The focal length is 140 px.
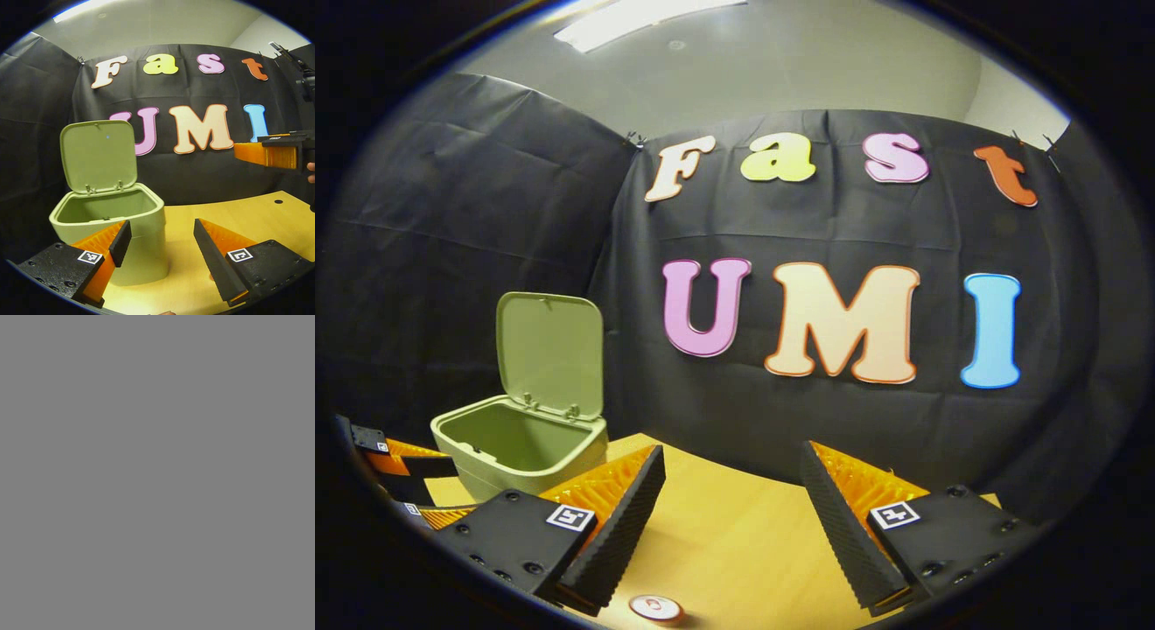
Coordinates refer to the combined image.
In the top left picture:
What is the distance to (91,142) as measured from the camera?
313 mm

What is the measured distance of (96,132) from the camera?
313 millimetres

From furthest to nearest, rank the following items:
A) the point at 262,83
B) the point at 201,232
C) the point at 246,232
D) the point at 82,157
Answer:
the point at 262,83 → the point at 246,232 → the point at 82,157 → the point at 201,232

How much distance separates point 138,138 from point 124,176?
0.43 metres

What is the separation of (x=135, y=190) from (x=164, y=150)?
41.3cm

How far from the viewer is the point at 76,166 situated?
0.30 metres

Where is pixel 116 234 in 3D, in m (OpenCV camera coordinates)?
(-0.039, 0.081, 0.107)

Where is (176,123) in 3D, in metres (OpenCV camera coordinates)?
(0.102, -0.206, 0.723)

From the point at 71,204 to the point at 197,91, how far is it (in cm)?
83.2

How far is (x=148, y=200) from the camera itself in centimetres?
29.7

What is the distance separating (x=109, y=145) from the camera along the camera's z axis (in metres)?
0.33

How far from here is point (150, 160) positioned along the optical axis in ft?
2.47

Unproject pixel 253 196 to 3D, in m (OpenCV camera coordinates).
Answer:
(0.582, 0.267, 0.663)

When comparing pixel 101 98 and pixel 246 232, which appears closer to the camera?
pixel 246 232

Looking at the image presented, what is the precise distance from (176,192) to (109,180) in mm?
487

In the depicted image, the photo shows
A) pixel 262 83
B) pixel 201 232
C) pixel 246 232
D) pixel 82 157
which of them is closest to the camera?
pixel 201 232

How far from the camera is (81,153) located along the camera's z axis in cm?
30.7

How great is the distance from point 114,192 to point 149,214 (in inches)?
7.20

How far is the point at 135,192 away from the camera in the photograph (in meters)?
0.37

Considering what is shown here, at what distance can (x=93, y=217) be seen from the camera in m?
0.34

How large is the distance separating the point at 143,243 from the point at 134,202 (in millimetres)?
187

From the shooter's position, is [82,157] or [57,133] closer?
[82,157]

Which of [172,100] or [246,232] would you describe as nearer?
[246,232]
